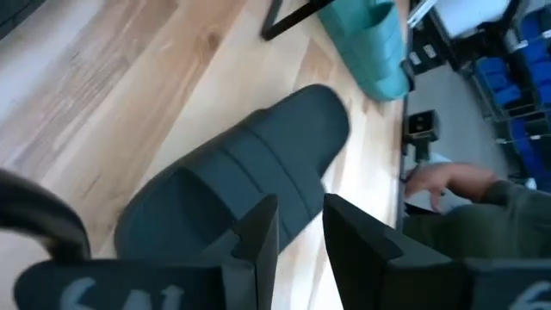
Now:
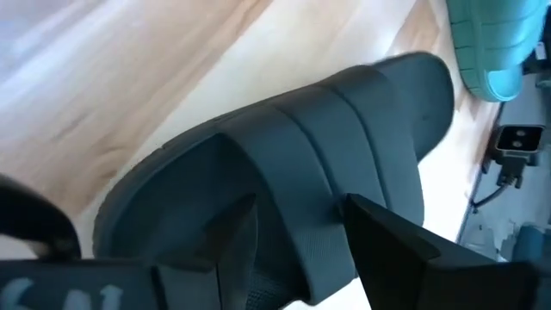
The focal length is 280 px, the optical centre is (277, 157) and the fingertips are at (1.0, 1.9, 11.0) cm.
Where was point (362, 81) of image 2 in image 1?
[263, 119]
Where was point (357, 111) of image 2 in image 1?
[264, 141]
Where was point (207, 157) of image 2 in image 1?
[177, 185]
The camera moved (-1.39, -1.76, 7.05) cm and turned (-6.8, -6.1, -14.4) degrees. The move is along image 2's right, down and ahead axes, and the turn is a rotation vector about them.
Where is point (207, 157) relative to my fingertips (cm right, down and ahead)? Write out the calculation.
Same point in image 1: (177, 185)
Lens distortion: small
Without the rotation = (177, 185) rotated by (6.8, 6.1, 14.4) degrees = (210, 130)
Shift in y = 130 − 157 = -27 px
Pixels from centre = 130 − 157 = -27 px
Depth = (focal length × move down − pixels from centre × move ahead) ÷ shift = (280 × (-1.76) − (-27) × 7.05) ÷ (-27) = (-492.8 − (-190.35)) ÷ (-27) = -302.45 ÷ (-27) = 11.2 cm
Right of the camera = (x − centre x) × depth ÷ focal length = (207 − 277) × 11.2 ÷ 280 = -2.8 cm
Down from the camera = (y − centre y) × depth ÷ focal length = (157 − 157) × 11.2 ÷ 280 = 0.0 cm
From the fingertips = (right, down, depth) − fingertips = (-2.8, 0.0, 11.2) − (1.0, 1.9, 11.0) = (-3.8, -1.9, 0.2) cm
Between the fingers? maybe
